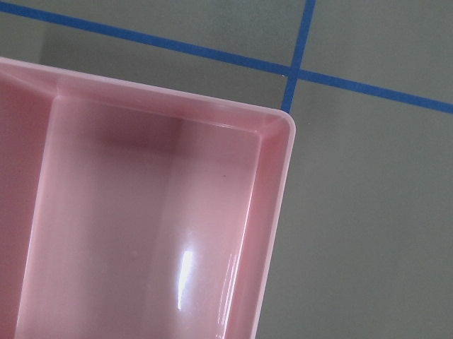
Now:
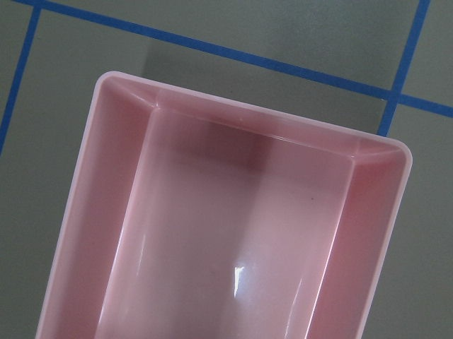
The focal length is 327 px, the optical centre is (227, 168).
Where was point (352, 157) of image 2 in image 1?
[259, 133]
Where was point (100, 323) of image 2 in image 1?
[19, 325]
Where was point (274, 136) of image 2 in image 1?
[183, 117]
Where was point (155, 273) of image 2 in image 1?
[73, 267]
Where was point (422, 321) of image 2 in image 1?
[334, 282]
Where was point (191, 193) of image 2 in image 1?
[103, 181]
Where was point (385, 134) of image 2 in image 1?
[288, 108]
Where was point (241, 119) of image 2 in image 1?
[140, 100]
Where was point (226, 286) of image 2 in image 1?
[148, 271]
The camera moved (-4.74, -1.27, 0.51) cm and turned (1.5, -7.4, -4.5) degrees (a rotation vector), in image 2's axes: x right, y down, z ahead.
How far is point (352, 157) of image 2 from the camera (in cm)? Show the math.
Same point in image 1: (259, 133)
Lens distortion: small
Corrected for the turn = (259, 133) rotated by (-1.5, 7.4, 4.5) degrees = (305, 145)
Disparity in x = 305 − 352 = -47 px
Pixels from centre = 305 − 227 = 78 px
Depth = (focal length × move right − pixels from centre × move ahead) / disparity = (327 × (-4.74) − 78 × 0.51) / (-47) = (-1549.98 − 39.78) / (-47) = -1589.76 / (-47) = 33.8 cm
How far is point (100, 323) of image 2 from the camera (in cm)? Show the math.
Same point in image 1: (19, 325)
Lens distortion: small
Corrected for the turn = (19, 325) rotated by (-1.5, 7.4, 4.5) degrees = (61, 310)
Disparity in x = 61 − 100 = -39 px
Pixels from centre = 61 − 227 = -166 px
Depth = (focal length × move right − pixels from centre × move ahead) / disparity = (327 × (-4.74) − (-166) × 0.51) / (-39) = (-1549.98 − (-84.66)) / (-39) = -1465.32 / (-39) = 37.6 cm
